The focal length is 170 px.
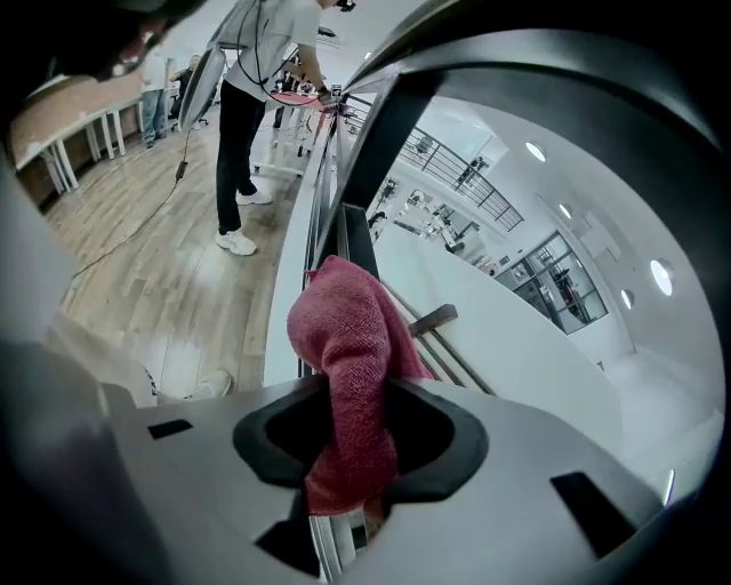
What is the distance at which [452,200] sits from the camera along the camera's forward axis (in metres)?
4.71

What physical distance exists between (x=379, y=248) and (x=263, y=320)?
3.02m

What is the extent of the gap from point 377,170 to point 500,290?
168.1cm

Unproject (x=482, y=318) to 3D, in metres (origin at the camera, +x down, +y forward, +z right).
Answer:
(0.268, 1.431, 1.147)

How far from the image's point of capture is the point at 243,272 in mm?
951

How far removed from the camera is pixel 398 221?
5.85 m

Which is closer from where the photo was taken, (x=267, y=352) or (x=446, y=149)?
(x=267, y=352)

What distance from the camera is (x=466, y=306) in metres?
1.61

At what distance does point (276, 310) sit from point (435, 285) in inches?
71.82

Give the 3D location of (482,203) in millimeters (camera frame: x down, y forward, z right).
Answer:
(-3033, 5036, 4303)

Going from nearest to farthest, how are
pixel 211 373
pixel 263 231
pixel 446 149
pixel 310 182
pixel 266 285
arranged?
1. pixel 211 373
2. pixel 266 285
3. pixel 263 231
4. pixel 310 182
5. pixel 446 149

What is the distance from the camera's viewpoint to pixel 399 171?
400.4 centimetres

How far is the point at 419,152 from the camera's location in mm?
4072

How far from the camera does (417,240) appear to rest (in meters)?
2.49

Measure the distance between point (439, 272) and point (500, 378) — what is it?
1.33m

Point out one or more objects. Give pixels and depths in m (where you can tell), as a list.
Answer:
- handrail (538, 63)
- red cloth (348, 344): 0.092 m

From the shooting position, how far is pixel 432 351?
1896mm

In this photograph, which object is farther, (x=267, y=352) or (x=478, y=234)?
(x=478, y=234)
